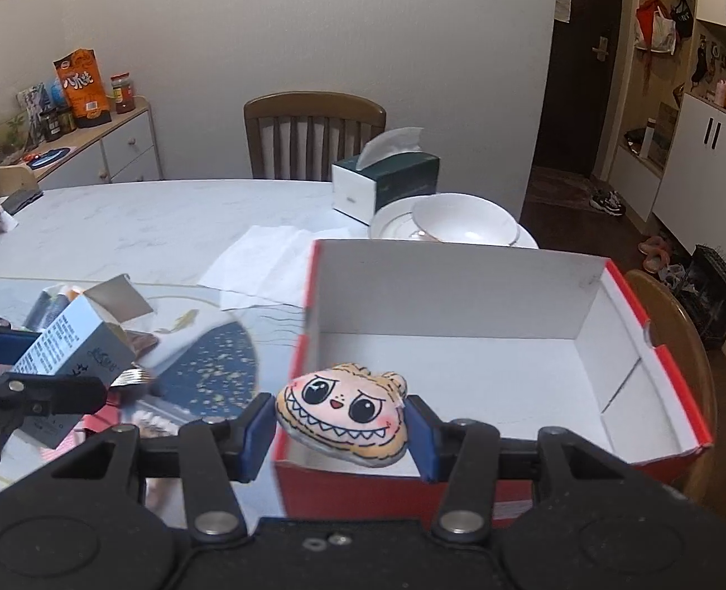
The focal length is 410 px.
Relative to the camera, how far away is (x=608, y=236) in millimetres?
2173

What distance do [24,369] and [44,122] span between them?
4.125 ft

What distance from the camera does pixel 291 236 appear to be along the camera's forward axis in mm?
546

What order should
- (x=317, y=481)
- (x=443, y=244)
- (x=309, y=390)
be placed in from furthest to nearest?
1. (x=443, y=244)
2. (x=317, y=481)
3. (x=309, y=390)

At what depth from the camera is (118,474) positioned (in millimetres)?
64

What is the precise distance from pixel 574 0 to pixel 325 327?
2975mm

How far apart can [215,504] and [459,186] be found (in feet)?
4.593

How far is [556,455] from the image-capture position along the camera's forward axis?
7.8 cm

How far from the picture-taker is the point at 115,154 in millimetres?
1038

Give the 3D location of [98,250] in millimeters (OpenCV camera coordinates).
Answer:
(-391, -68, 526)

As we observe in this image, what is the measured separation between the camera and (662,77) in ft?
6.284

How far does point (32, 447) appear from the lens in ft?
0.905

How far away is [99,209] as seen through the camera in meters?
0.632

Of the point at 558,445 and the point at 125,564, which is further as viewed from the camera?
the point at 558,445

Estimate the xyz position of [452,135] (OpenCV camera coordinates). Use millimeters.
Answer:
(288, -508, 1240)

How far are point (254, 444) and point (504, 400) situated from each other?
30.1 centimetres

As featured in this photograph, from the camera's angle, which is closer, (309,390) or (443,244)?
(309,390)

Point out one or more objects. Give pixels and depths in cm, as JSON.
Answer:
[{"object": "red box", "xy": [355, 493], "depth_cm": 20.1}]
